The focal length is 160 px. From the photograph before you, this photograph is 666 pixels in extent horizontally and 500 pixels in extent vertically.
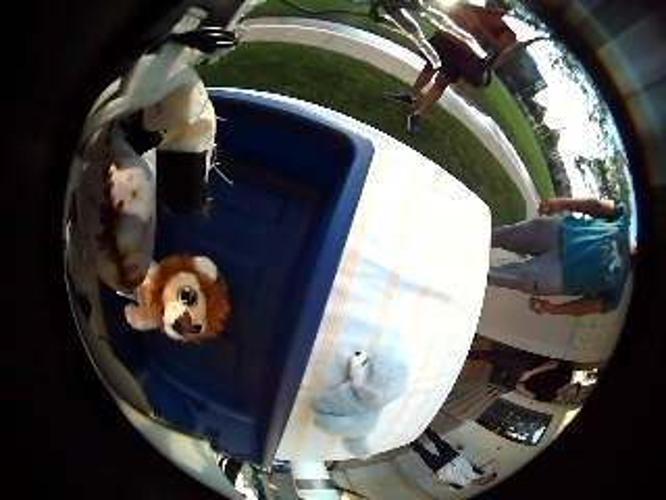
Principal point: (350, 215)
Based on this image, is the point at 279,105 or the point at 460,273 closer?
the point at 279,105

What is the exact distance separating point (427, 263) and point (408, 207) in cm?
9.3

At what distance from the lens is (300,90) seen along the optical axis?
97.8 cm

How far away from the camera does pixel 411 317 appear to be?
20.7 cm

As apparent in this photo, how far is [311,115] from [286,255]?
0.136 m

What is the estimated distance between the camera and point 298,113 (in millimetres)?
89

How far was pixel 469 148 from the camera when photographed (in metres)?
1.565

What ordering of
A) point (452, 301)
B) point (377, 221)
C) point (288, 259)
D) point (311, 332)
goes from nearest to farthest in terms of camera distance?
point (311, 332) < point (288, 259) < point (377, 221) < point (452, 301)

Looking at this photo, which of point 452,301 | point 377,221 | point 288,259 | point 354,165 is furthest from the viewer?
point 452,301

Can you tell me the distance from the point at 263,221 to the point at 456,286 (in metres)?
0.329

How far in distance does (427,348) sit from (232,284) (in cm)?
31.3

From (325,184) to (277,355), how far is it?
17.0 cm

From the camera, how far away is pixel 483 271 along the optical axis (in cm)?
28.1

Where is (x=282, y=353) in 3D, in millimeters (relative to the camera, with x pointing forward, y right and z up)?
(86, -46, -85)

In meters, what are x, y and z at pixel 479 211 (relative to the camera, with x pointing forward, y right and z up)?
(0.297, 0.313, 0.046)

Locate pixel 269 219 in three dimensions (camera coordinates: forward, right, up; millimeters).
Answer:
(164, -87, 12)

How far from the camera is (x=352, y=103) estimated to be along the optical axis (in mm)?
1117

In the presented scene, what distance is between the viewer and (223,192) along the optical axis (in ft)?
0.489

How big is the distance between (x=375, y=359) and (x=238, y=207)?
26.9 centimetres

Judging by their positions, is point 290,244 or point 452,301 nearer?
point 290,244

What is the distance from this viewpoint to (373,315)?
190 millimetres

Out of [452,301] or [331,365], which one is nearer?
[331,365]

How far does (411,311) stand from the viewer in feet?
0.683
